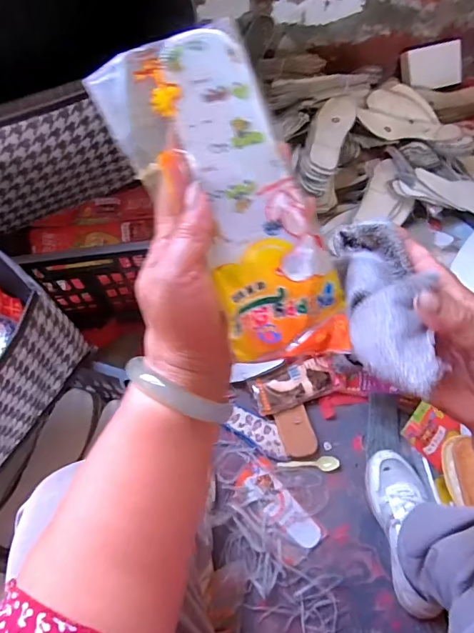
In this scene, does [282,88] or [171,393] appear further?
[282,88]

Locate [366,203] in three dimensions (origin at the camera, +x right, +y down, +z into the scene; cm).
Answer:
(23.8, -20.6, 81.1)

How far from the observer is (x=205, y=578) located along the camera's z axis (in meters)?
0.685

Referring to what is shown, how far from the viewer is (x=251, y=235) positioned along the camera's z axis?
10.82 inches

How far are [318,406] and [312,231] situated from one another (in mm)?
597

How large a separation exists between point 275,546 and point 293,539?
0.112ft

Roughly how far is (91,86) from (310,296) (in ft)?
0.572

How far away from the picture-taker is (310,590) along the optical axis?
2.296 ft

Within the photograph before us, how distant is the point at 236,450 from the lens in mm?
784

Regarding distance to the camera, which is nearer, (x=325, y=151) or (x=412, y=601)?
(x=412, y=601)

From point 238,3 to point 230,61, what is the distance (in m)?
0.831

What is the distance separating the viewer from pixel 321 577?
27.84 inches

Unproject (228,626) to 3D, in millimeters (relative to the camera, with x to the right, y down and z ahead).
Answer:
(-12, 472, 672)

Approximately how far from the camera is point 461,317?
0.796 feet

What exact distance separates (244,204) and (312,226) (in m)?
0.047

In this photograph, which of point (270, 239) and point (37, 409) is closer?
point (270, 239)

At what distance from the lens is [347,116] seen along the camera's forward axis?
0.872 m

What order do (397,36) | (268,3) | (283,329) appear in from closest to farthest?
1. (283,329)
2. (268,3)
3. (397,36)

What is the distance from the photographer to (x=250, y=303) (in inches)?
10.82

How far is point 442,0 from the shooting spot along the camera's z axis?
1.102 m

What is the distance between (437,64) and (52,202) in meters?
1.145

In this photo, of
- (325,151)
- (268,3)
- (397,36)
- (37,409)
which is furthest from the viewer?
(397,36)

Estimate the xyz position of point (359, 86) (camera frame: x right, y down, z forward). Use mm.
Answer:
(261, -489, 941)
